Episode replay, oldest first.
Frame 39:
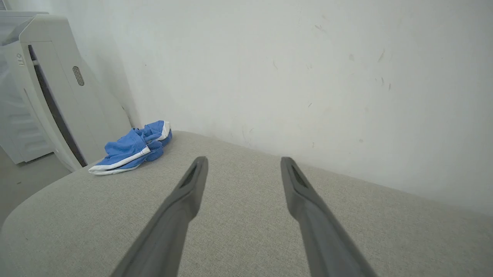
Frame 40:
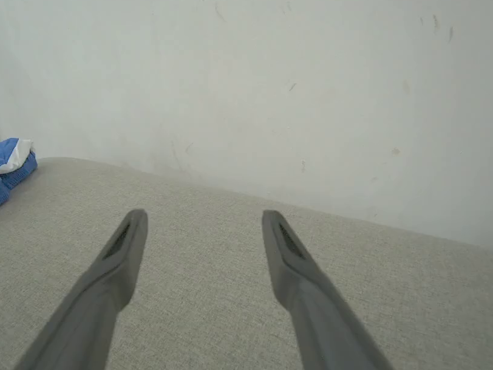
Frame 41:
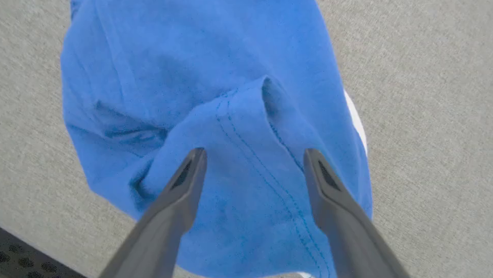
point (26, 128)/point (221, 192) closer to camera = point (221, 192)
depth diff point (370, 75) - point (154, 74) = 75 millimetres
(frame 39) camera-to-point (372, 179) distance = 539 millimetres
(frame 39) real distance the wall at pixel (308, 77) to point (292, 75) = 47 millimetres
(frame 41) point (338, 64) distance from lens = 187 millimetres
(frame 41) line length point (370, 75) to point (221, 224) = 157 millimetres
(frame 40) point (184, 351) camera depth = 203 millimetres
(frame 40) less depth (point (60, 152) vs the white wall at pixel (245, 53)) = the white wall at pixel (245, 53)
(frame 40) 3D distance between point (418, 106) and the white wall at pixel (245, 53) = 241 millimetres
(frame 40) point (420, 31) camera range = 358 millimetres
